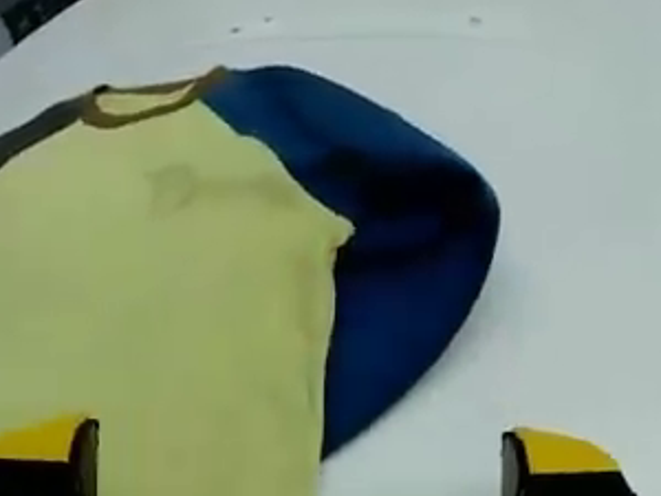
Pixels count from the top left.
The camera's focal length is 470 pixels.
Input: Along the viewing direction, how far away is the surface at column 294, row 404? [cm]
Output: approx. 16.4 cm
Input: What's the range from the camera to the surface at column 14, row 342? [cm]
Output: approx. 19.3 cm
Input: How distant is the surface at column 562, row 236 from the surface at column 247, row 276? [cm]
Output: approx. 14.7 cm
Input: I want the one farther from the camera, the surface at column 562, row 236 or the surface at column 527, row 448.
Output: the surface at column 562, row 236
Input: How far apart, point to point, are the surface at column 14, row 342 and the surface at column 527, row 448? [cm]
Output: approx. 22.8 cm
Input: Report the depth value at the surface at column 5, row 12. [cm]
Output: approx. 149.1 cm
